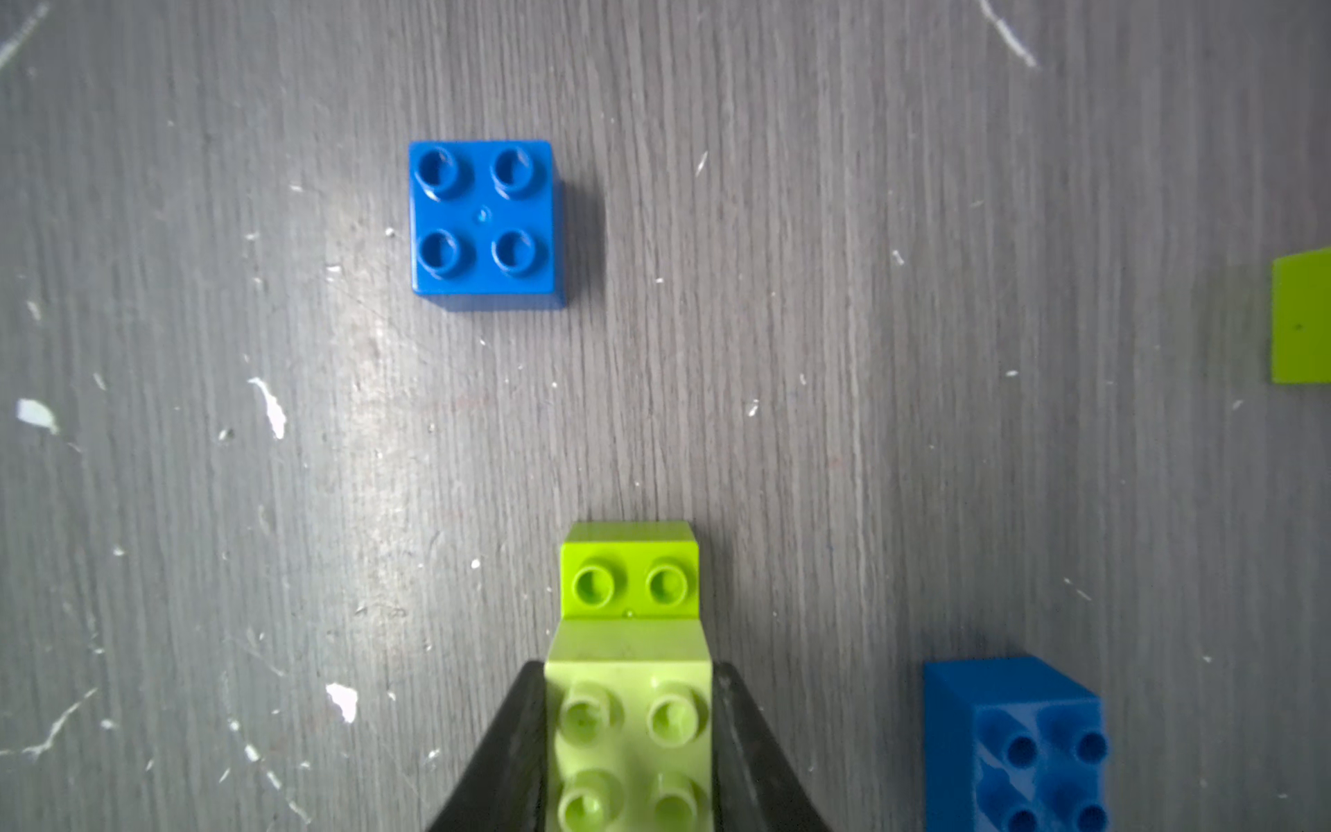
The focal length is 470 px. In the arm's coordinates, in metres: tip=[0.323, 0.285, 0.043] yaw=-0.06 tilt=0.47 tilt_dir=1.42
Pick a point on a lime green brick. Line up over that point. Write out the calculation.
Lime green brick: pixel (626, 564)
Where the gripper would land: (647, 685)
Offset right in the image ≈ -0.004 m
Offset up in the image ≈ 0.021 m
Image right, in the arm's axes = (cos(yaw), sin(yaw)) = (cos(-0.06), sin(-0.06)) = (0.998, -0.060)
Image up, in the arm's axes = (-sin(yaw), cos(yaw)) = (0.060, 0.998)
Move = offset right × image right + offset up × image up = -0.004 × (0.998, -0.060) + 0.021 × (0.060, 0.998) = (-0.003, 0.021) m
New position = tip + move = (0.323, 0.285) + (-0.003, 0.021) = (0.320, 0.306) m
Length of the move = √((-0.003)² + 0.021²) = 0.021 m
Lined up to begin with (within 0.02 m)? 0.021 ≥ 0.02, so no
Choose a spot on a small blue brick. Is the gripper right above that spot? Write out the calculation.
Small blue brick: pixel (487, 195)
Where the gripper would land: (647, 685)
Offset right in the image ≈ -0.035 m
Offset up in the image ≈ 0.097 m
Image right, in the arm's axes = (cos(yaw), sin(yaw)) = (cos(-0.06), sin(-0.06)) = (0.998, -0.060)
Image up, in the arm's axes = (-sin(yaw), cos(yaw)) = (0.060, 0.998)
Move = offset right × image right + offset up × image up = -0.035 × (0.998, -0.060) + 0.097 × (0.060, 0.998) = (-0.029, 0.099) m
New position = tip + move = (0.323, 0.285) + (-0.029, 0.099) = (0.294, 0.384) m
Length of the move = √((-0.029)² + 0.099²) = 0.103 m
Lined up (within 0.02 m)? 0.103 ≥ 0.02, so no
